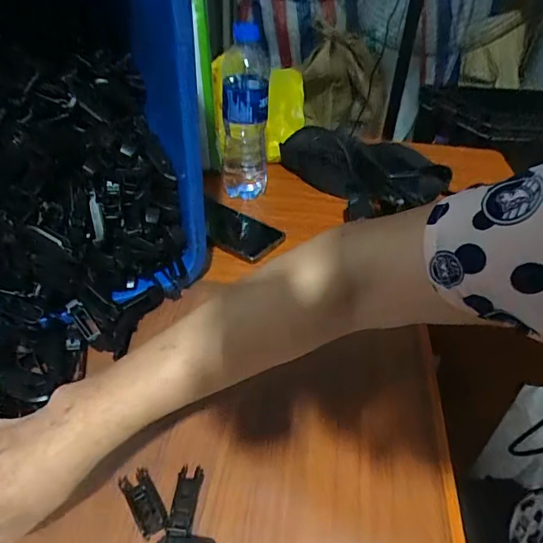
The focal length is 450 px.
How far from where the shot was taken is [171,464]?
356 millimetres

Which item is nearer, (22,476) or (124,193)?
(22,476)

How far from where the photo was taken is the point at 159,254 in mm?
484

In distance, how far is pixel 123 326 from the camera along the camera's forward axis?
1.450ft

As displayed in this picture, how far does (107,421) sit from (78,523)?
11.4cm

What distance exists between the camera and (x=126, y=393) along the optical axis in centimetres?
26.9

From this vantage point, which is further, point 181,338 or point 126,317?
point 126,317

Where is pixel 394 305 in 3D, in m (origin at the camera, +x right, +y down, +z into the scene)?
(0.082, 0.023, 0.297)

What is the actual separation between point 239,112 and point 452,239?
0.444 m

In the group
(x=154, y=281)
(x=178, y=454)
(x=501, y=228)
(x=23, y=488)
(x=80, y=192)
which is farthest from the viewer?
(x=154, y=281)

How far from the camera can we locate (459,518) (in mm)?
314

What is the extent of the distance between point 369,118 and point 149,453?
2315 millimetres

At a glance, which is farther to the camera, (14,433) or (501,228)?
(14,433)

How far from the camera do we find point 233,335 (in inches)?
11.18

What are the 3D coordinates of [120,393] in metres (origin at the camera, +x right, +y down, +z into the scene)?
(-0.090, 0.073, 0.269)

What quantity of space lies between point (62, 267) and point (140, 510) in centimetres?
22.6

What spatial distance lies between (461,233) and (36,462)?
0.896 feet

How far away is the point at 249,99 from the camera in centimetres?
61.5

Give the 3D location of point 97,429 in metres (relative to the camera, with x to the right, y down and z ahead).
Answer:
(-0.102, 0.092, 0.263)

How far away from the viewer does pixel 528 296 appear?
0.788 ft

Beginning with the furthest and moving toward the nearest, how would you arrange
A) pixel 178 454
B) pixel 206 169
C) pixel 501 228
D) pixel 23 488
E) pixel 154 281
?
pixel 206 169 → pixel 154 281 → pixel 178 454 → pixel 23 488 → pixel 501 228

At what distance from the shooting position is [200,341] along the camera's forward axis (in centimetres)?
28.2

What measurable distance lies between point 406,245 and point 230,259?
317 millimetres
